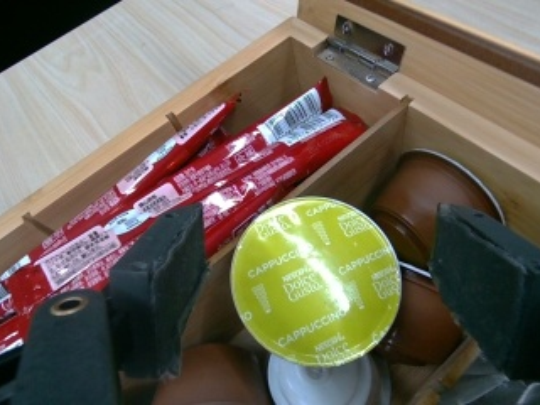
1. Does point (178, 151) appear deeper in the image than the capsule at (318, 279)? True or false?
true
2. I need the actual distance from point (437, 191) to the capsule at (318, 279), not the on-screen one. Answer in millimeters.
~60 mm
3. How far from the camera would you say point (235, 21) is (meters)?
~0.319 m
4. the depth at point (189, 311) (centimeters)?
~8.2 cm
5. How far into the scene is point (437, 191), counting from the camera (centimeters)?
~13.4 cm
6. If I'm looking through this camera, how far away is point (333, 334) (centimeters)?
~10.5 cm
